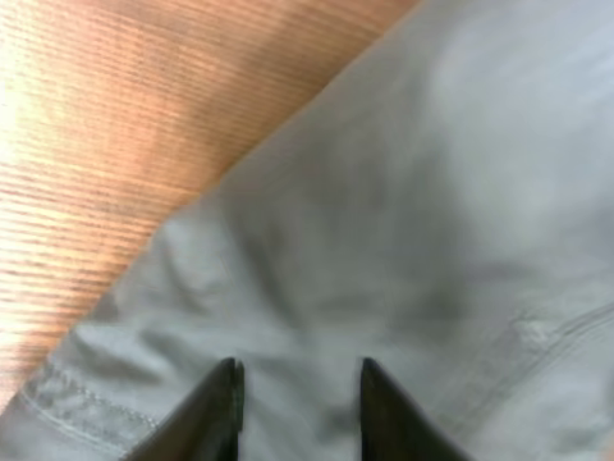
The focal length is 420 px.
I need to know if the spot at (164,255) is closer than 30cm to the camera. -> Yes.
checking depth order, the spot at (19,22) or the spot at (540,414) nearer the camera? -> The spot at (19,22).
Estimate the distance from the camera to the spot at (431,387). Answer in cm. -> 20cm.
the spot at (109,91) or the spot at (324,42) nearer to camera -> The spot at (109,91).
